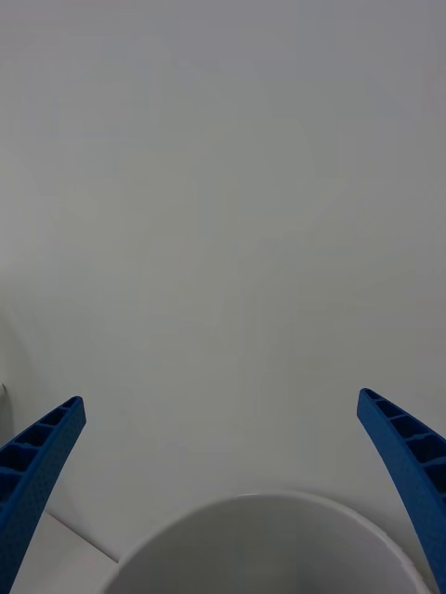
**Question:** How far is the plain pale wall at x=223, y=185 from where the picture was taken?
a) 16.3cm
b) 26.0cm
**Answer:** b

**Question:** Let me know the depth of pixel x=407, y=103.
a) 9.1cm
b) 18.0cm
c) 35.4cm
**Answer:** b

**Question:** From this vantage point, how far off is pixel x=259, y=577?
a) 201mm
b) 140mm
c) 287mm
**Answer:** c

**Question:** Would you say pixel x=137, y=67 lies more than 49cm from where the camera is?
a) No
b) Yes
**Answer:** a

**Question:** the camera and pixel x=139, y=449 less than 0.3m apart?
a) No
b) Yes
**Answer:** a

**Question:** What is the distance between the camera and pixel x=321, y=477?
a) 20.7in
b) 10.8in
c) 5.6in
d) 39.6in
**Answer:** b

